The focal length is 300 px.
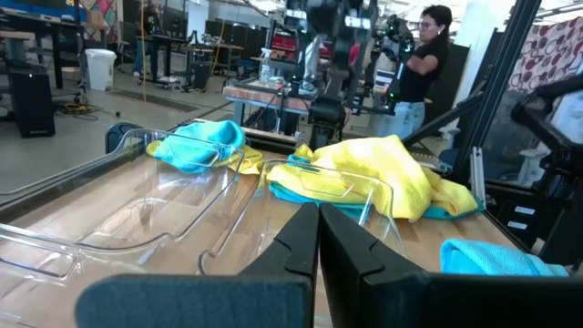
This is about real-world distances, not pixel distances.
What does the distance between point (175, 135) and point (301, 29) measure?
33.0cm

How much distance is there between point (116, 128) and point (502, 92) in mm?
836

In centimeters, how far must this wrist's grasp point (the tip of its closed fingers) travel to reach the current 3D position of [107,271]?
29.8

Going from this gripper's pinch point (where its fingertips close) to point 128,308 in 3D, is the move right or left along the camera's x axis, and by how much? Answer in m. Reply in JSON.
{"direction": "left", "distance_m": 0.030}

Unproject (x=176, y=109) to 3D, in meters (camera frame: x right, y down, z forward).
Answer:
(-1.473, -0.716, 3.687)

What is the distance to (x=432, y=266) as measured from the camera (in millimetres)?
410

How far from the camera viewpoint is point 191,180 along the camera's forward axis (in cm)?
52.4

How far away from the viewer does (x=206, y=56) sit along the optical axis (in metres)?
4.390

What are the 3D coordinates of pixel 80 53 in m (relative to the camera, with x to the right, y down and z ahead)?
(-2.457, -1.309, 3.363)

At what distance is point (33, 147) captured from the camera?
2.295m

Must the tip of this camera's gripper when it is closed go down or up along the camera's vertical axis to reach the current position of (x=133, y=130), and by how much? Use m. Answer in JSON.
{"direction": "up", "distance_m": 0.092}

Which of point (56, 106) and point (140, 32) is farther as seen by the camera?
point (140, 32)

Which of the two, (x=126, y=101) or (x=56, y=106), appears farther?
(x=126, y=101)

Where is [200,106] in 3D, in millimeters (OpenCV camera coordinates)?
(-1262, -825, 4001)

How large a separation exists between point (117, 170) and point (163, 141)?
10.4cm

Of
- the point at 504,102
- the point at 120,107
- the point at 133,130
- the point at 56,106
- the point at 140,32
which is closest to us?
the point at 133,130

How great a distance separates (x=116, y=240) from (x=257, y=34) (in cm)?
435.2

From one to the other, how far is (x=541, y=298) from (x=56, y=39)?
4.404 meters

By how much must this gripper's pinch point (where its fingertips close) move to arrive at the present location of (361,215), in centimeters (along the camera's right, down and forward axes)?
(10.3, 6.2, 38.4)

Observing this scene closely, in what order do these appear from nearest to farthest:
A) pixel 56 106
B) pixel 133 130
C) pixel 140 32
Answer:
pixel 133 130
pixel 56 106
pixel 140 32

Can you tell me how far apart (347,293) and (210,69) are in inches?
187.87

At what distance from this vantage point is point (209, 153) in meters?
0.566

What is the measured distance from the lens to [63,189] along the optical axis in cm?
42.7

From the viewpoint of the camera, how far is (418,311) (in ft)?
0.127

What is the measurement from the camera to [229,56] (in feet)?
14.011

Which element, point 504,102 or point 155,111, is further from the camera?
point 155,111

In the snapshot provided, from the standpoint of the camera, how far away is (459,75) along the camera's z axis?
3.614 m
